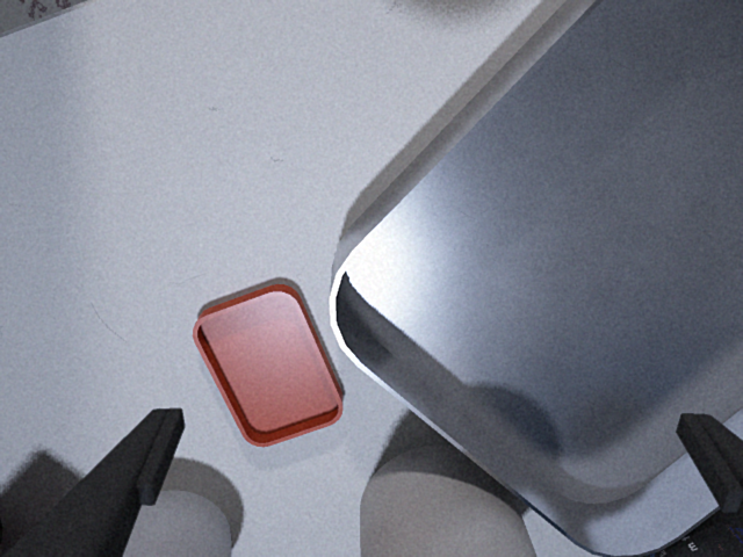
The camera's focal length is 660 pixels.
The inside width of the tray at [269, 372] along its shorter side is 5 centimeters.
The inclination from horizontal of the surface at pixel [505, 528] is 90°.
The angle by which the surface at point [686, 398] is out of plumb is 90°.
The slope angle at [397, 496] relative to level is 90°.
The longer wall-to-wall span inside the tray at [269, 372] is 8 centimeters.
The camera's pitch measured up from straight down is 20°.
